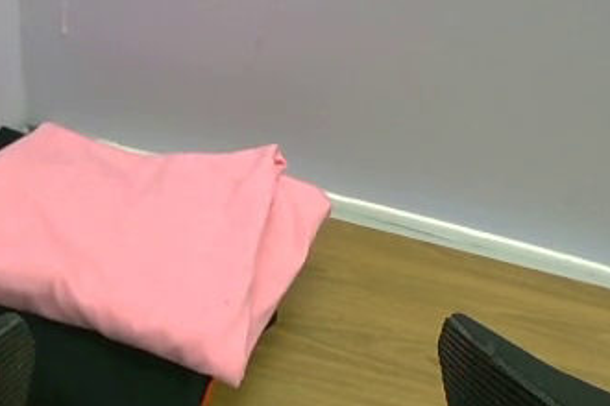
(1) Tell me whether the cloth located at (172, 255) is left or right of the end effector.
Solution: Left
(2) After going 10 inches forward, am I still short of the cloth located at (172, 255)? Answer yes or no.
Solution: No
